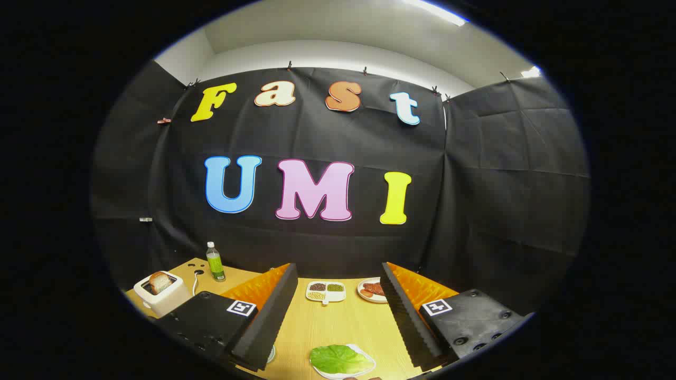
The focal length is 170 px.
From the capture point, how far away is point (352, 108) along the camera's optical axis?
81.6cm

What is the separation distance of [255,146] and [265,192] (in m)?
0.270

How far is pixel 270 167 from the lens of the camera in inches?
29.95

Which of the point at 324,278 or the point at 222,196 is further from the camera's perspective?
the point at 324,278

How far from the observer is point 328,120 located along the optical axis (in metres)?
0.798

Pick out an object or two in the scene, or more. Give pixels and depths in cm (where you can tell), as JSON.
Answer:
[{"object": "small white tray", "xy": [369, 364]}, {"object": "wooden table", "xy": [343, 322], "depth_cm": 41.7}, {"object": "green lettuce leaf", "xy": [338, 359]}, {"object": "white toaster", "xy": [158, 298]}, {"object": "green bottle", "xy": [215, 262], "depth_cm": 53.3}]

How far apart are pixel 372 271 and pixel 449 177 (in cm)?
77.4

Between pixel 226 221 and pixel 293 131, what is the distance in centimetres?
62.4

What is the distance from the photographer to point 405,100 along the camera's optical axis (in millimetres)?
870

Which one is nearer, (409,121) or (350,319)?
(350,319)

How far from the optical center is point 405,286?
3.92 inches

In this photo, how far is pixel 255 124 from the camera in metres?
0.740

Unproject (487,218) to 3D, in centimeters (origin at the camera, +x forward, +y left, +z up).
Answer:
(64.9, -74.3, -12.4)

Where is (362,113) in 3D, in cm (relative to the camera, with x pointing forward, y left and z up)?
(82.7, -10.4, 51.9)

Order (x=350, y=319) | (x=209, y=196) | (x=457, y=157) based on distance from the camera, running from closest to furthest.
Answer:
1. (x=350, y=319)
2. (x=209, y=196)
3. (x=457, y=157)

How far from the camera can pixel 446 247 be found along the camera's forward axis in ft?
2.761

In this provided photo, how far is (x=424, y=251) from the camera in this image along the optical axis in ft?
3.098

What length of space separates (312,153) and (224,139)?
50.4 centimetres
